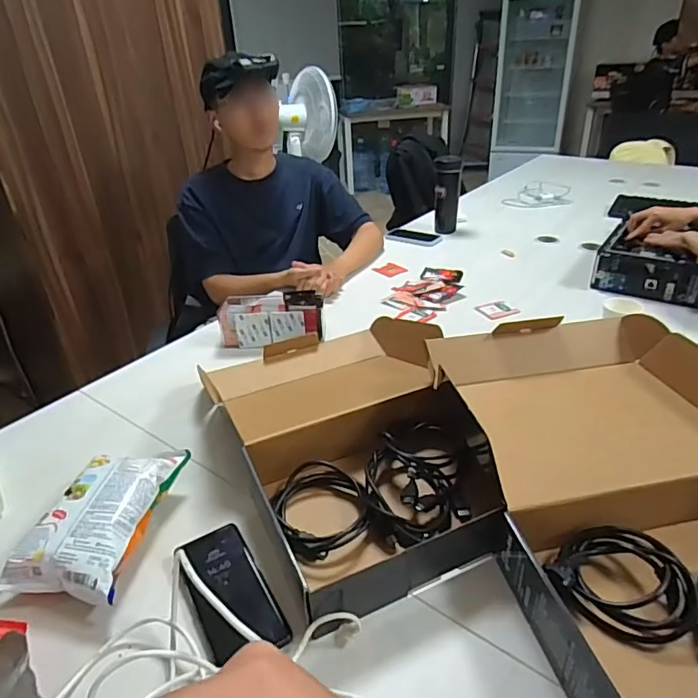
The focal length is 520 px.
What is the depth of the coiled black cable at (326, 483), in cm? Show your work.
Edge pixels: (284, 537), (364, 486)
True span ≈ 12.0 cm
Span in pixels = √((364 − 284)² + (537 − 486)²) = 95 px
Distance from the camera = focal length × true span / span in pixels = 520 × 12.0 / 95 = 65.7 cm
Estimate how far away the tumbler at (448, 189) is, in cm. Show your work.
Edge pixels: (448, 154), (447, 234)
True span ≈ 23.8 cm
Span in pixels = √((448 − 447)² + (234 − 154)²) = 80 px
Distance from the camera = focal length × true span / span in pixels = 520 × 23.8 / 80 = 154.7 cm
